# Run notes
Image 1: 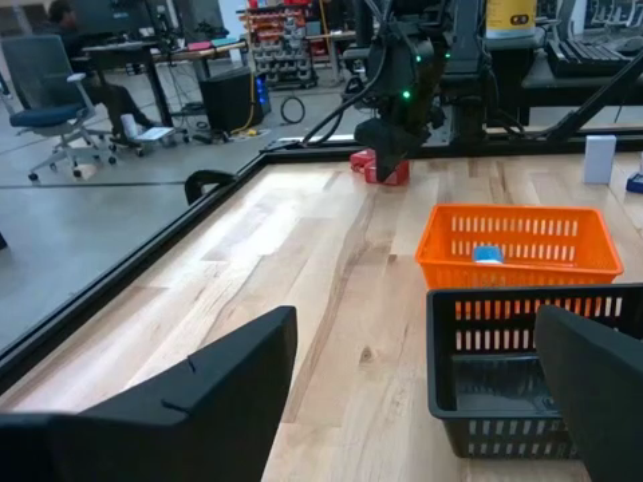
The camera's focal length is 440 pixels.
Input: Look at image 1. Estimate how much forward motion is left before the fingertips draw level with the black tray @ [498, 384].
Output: 152 millimeters
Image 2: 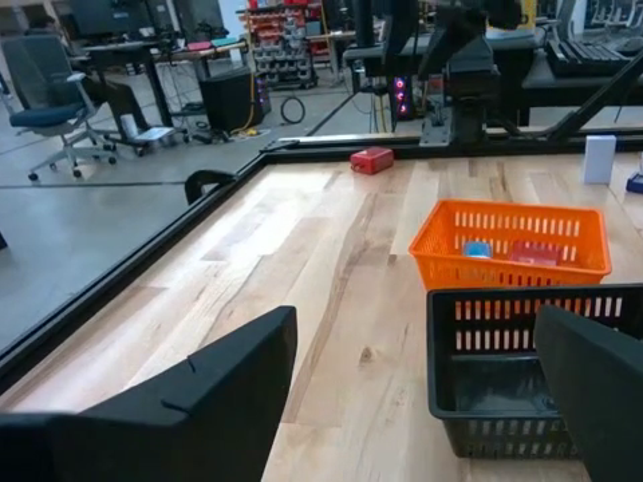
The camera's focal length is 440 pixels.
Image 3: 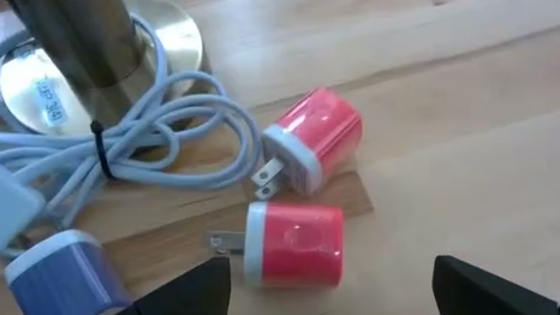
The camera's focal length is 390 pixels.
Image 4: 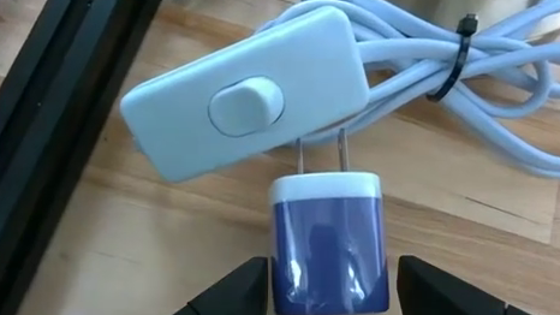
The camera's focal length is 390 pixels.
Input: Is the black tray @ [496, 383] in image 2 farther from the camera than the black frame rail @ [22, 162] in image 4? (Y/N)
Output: Y
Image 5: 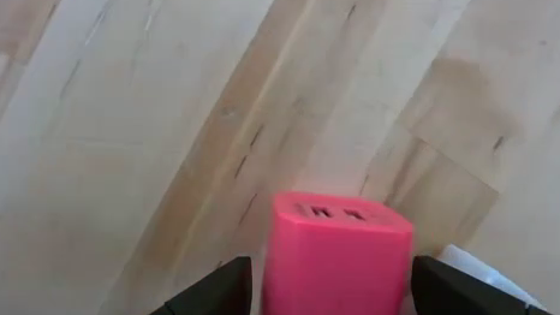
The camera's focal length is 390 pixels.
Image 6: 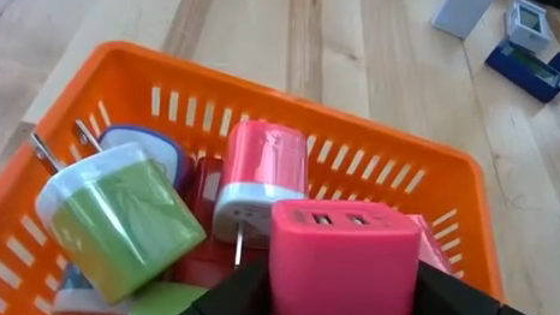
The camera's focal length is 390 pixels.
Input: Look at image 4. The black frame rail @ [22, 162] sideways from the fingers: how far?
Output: left by 86 millimeters
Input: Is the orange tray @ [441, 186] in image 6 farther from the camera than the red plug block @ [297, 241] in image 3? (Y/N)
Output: Y
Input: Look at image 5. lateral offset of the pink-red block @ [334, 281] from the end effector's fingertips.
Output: left by 2 millimeters
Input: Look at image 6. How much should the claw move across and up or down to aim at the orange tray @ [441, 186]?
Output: right by 50 millimeters / up by 5 millimeters
